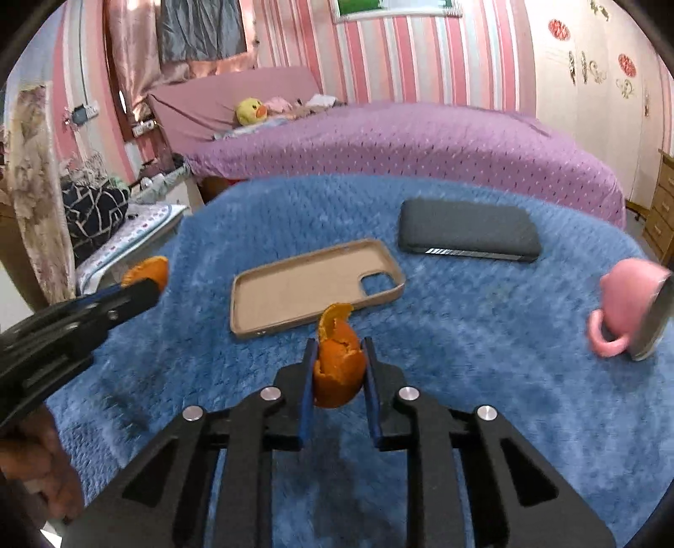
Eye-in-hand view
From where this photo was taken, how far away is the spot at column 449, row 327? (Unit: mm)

About 171 millimetres

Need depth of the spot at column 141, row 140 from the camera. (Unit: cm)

About 106.1 centimetres

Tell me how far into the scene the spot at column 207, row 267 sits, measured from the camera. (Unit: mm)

About 264 millimetres

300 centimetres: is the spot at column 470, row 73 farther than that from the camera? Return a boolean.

False

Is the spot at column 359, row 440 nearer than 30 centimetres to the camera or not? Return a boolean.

True

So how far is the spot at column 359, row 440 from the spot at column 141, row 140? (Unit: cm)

About 177.1 centimetres

